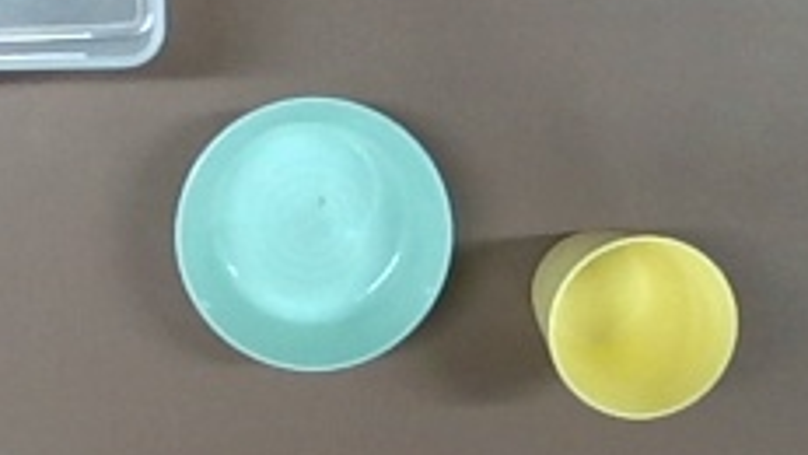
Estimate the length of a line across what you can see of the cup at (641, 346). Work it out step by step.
Actual size ≈ 7.7 cm
Opposite edges: (641, 236), (641, 418)
Apparent size = 418 − 236 = 182 px
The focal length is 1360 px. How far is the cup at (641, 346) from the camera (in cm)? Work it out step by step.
Distance from the camera = focal length × actual size / apparent size = 1360 × 7.7 / 182 = 57.5 cm
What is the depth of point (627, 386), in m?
0.578
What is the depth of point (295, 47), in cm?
62.4
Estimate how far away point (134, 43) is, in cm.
61.9
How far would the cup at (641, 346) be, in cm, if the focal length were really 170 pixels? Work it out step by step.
Distance from the camera = focal length × actual size / apparent size = 170 × 7.7 / 182 = 7.2 cm
